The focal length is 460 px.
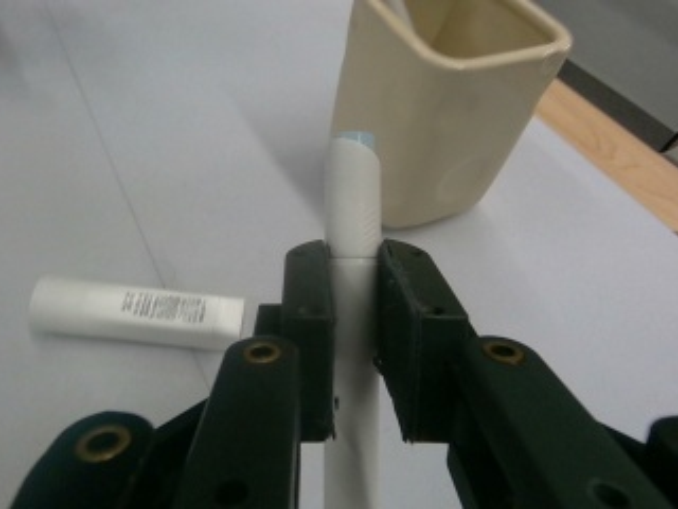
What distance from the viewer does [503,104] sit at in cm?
20.7

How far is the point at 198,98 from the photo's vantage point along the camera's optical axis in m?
0.313

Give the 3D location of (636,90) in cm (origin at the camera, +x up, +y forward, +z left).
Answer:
(51.4, 148.3, -92.8)

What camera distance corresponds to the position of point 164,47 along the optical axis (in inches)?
13.50

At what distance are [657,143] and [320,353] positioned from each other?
1.766 metres

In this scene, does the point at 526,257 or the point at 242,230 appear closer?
the point at 242,230

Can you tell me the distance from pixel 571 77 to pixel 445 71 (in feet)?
5.669

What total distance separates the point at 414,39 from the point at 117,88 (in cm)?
22.1

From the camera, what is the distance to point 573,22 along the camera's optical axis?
5.145 feet

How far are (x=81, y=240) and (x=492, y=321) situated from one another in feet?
0.710

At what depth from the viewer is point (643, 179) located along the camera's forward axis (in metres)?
0.368

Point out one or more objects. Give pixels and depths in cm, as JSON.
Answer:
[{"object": "cream cup", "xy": [441, 104], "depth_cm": 19.3}, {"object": "slim white tube", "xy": [352, 200], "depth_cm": 9.3}]

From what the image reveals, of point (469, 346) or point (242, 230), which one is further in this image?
point (242, 230)

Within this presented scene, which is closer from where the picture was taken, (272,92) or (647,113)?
(272,92)

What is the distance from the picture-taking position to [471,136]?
21.4 centimetres

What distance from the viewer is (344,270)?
93 mm

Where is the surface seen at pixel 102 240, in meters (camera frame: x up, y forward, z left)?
(0.007, 0.233, 0.123)

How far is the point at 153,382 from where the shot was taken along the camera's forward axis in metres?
0.194
